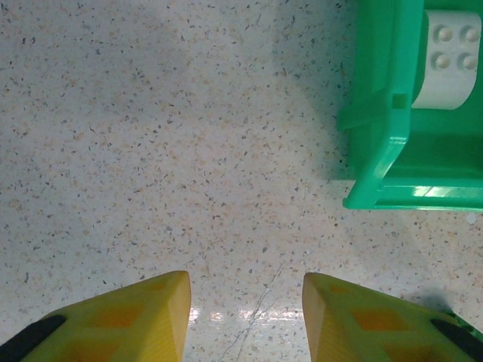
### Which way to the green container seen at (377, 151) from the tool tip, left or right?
right

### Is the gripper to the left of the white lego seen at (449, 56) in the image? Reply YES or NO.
YES.

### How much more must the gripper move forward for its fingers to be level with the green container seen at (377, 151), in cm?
6.3

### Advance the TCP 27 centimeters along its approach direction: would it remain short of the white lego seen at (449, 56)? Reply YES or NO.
NO.

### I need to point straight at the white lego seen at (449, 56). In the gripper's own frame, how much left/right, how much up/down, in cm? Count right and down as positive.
(12.4, -5.9)

